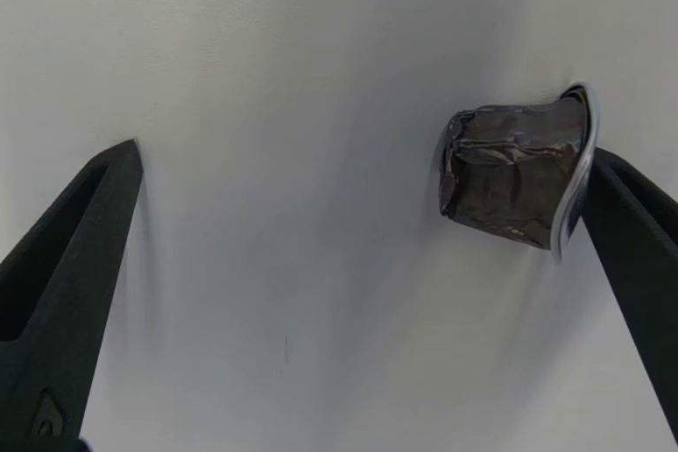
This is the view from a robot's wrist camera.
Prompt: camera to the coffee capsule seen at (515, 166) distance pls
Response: I'd estimate 107 mm.

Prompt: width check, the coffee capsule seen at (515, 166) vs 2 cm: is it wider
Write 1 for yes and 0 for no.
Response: 1

